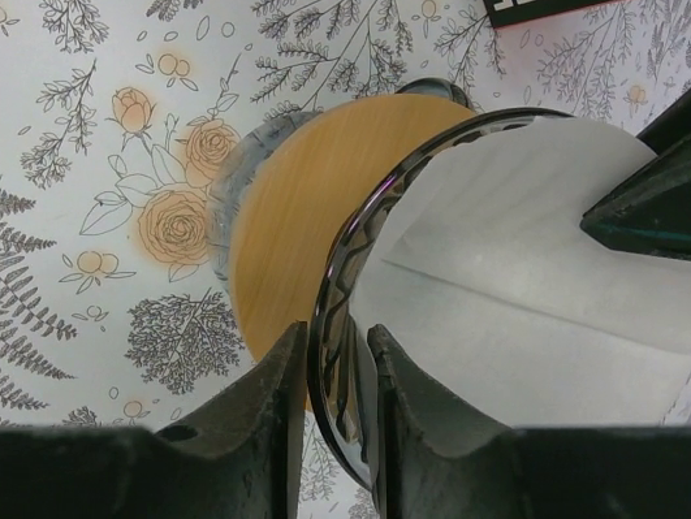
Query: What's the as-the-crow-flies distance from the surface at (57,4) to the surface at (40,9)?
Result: 0.7 centimeters
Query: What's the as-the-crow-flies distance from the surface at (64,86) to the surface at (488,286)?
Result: 19.2 centimeters
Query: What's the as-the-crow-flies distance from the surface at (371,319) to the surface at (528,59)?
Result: 24.5 centimeters
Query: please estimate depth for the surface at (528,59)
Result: 31.4 centimeters
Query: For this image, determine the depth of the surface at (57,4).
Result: 20.8 centimeters
